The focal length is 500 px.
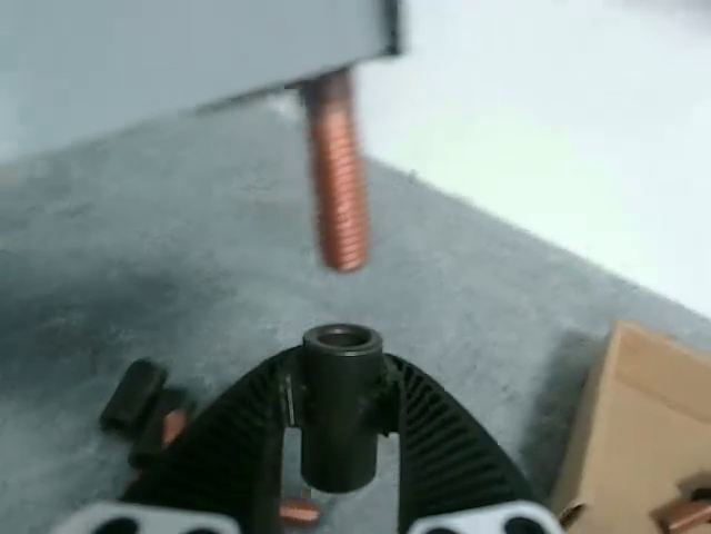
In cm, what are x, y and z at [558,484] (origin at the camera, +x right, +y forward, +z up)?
(8.7, 23.3, -10.0)

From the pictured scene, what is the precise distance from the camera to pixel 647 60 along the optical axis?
370 mm

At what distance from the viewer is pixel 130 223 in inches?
13.60

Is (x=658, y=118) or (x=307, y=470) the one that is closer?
(x=307, y=470)

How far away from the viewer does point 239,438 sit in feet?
0.30

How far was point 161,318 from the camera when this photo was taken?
0.28 metres

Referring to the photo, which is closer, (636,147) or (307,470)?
(307,470)

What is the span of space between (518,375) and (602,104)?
0.23m

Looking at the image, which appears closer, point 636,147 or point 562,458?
point 562,458

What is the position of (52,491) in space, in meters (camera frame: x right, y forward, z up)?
(-0.123, 0.195, -0.087)

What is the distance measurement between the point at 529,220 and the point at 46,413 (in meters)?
0.40

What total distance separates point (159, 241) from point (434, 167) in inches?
10.81

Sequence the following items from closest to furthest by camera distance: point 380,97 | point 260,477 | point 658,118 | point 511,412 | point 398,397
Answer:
1. point 260,477
2. point 398,397
3. point 511,412
4. point 658,118
5. point 380,97

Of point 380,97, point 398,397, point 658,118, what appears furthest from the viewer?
point 380,97

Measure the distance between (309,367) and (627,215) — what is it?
0.39 m

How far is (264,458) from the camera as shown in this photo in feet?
0.29

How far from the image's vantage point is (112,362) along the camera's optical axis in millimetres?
249

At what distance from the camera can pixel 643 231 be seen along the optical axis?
416mm

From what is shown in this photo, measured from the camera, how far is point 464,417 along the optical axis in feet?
0.33

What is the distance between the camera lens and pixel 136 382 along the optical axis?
22.9 centimetres

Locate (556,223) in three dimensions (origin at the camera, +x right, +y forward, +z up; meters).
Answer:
(0.169, 0.453, 0.040)

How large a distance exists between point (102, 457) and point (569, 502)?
19.0cm

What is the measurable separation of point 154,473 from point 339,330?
0.181ft
